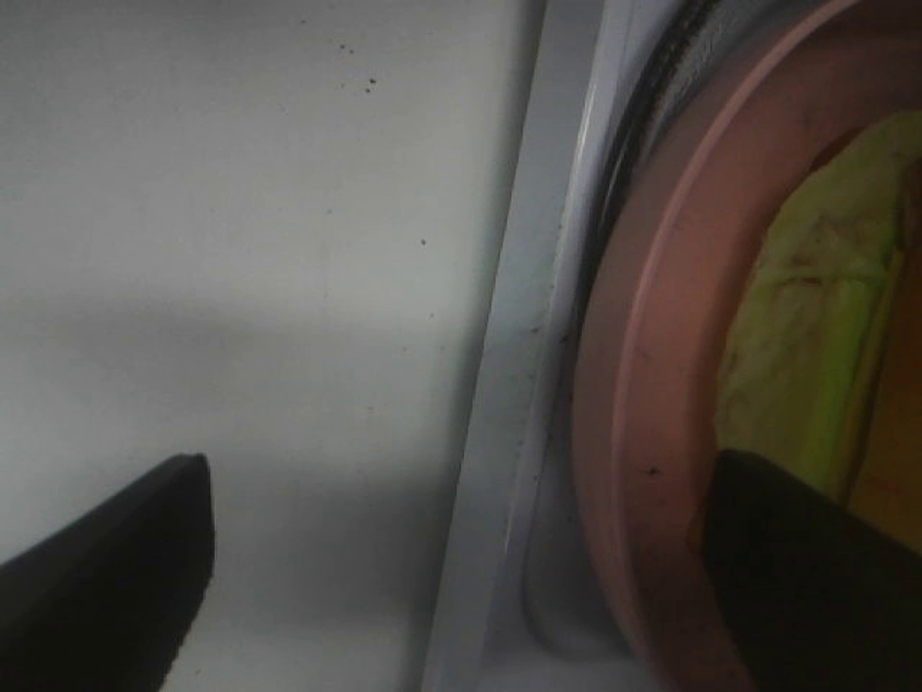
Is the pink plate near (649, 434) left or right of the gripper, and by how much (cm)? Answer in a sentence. The sideways correction needed to align the end effector with the pink plate near (649, 434) is 5.0 cm to the right.
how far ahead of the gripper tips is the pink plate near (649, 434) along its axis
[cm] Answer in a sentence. For the fingertips to be even with the pink plate near (649, 434), the arm must advance 6.3 cm.
